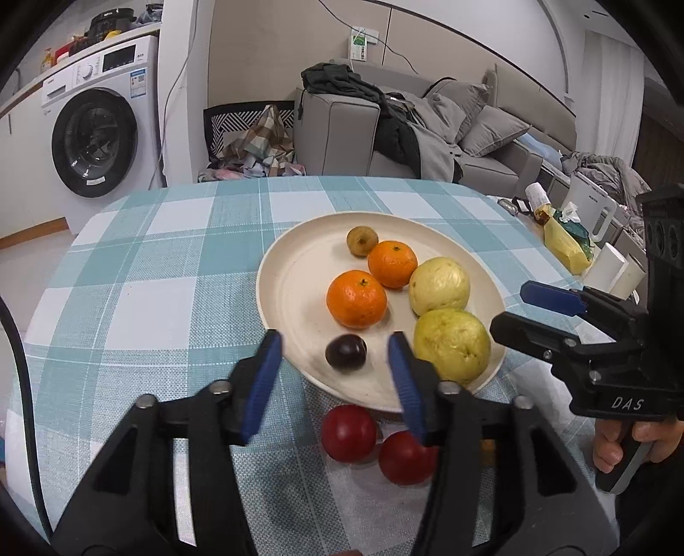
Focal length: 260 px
If you slide a sheet of paper up over the printed photo from its bottom edge, which of the dark plum or the small brown fruit at (361, 241) gets hidden first? the dark plum
In a camera frame with z pointing forward, is the z-offset from the small brown fruit at (361, 241) to the dark plum positive or negative? negative
For the dark plum and the small brown fruit at (361, 241) to be equally far from the camera by moving only the small brown fruit at (361, 241), should the small brown fruit at (361, 241) go toward the camera or away from the camera? toward the camera
If a horizontal line sweeps down the photo from its top edge, which would it touch first, the small brown fruit at (361, 241) or the dark plum? the small brown fruit
